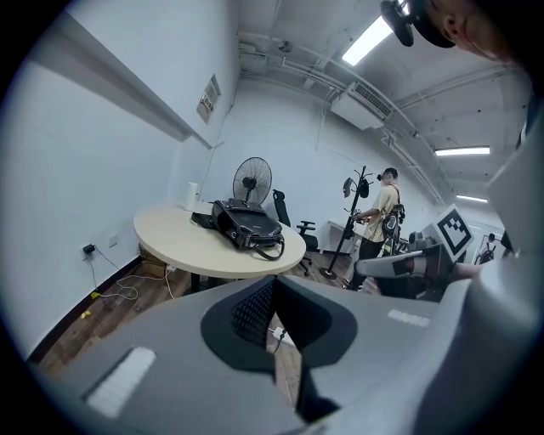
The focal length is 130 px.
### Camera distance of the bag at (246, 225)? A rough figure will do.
About 47 cm from the camera.

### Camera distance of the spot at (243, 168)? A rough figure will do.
About 166 cm from the camera.

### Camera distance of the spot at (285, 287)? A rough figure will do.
About 9 cm from the camera.

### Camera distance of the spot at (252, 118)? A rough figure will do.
About 185 cm from the camera.

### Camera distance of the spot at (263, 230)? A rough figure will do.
About 52 cm from the camera.

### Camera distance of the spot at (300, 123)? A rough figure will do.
About 200 cm from the camera.

